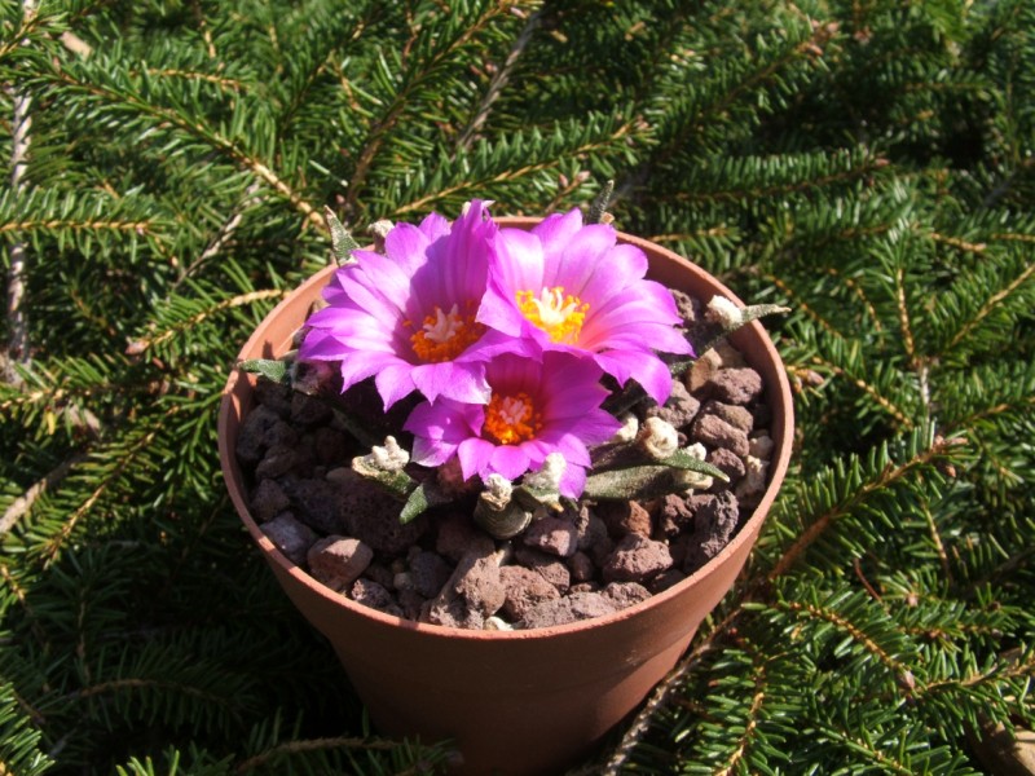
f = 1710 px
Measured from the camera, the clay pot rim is 28.5 centimetres away.
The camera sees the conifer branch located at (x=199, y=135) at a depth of 35.8 centimetres.
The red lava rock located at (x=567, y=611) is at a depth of 29.3 centimetres.
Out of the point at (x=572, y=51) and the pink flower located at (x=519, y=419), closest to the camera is the pink flower located at (x=519, y=419).
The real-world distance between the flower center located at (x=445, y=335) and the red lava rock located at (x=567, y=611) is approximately 5.2 centimetres.
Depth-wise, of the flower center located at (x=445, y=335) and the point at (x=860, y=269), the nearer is the flower center located at (x=445, y=335).
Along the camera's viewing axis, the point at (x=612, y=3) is 40.3 centimetres out.
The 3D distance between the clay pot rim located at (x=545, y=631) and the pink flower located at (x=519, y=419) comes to 3.7 centimetres.
